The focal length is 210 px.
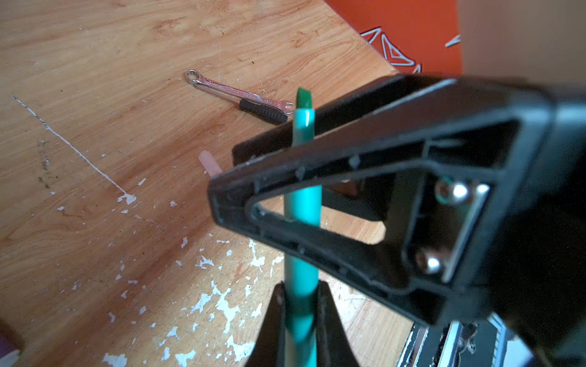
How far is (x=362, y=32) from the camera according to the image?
56.2 centimetres

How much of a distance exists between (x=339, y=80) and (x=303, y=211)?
0.392 m

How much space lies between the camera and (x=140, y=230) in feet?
0.728

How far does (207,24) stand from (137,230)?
1.101ft

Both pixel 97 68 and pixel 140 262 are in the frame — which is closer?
pixel 140 262

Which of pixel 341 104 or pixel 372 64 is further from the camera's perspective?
pixel 372 64

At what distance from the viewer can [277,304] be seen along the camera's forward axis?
76 millimetres

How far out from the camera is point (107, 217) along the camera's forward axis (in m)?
0.218

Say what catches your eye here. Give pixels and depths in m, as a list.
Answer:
- green pen [301,305]: 0.079 m
- wrench [237,94]: 0.320 m

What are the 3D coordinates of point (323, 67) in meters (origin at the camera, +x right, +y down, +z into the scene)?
(0.049, -0.202, 0.409)

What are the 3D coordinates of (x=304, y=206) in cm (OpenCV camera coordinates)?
(0.2, 1.0, 7.2)

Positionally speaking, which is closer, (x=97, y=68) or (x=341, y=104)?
(x=341, y=104)

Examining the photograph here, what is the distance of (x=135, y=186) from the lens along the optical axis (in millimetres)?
236

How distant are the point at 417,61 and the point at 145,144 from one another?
601 mm

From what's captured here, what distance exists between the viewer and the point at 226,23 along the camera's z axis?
1.239ft

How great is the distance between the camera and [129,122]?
0.261 meters

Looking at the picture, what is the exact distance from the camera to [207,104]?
304mm

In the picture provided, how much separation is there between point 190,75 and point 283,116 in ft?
0.500
